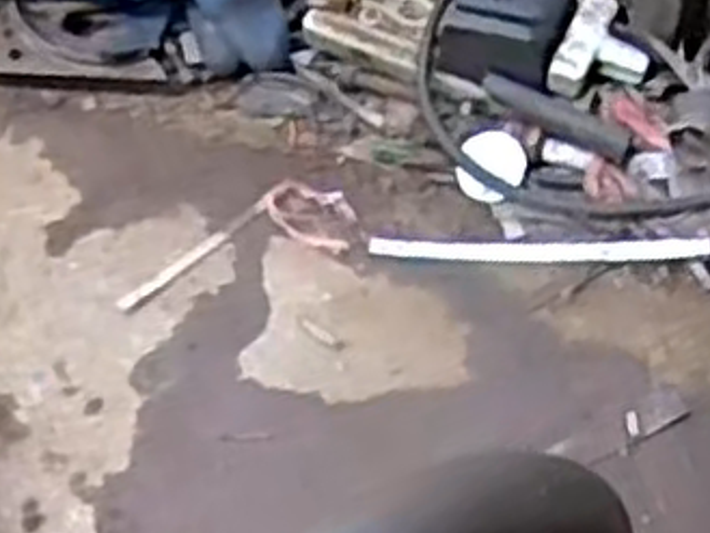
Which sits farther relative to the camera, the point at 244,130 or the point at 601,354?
the point at 244,130

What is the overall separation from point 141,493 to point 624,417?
7.57 inches

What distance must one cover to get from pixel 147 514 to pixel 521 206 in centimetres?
20.3

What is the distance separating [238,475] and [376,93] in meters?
0.19

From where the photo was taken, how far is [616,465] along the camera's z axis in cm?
53.3

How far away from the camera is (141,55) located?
0.62 metres

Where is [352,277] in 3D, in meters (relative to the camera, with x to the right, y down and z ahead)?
(-0.001, 0.005, 0.580)

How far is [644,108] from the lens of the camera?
58.8 cm

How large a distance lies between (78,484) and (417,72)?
227mm

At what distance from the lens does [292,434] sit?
0.55m

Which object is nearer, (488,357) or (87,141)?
(488,357)

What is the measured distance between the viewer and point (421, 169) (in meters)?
0.60

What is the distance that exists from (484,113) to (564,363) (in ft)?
0.40

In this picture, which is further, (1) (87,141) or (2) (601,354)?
(1) (87,141)

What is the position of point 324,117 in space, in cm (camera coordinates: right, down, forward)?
(-1.4, -6.7, 61.5)

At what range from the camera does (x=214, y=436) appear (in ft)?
1.79

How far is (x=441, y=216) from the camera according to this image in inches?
23.28

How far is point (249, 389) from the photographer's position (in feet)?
1.82

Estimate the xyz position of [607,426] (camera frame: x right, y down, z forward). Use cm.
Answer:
(10.0, 6.3, 54.1)

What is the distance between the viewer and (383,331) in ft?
1.86

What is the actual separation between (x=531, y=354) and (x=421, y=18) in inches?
6.55
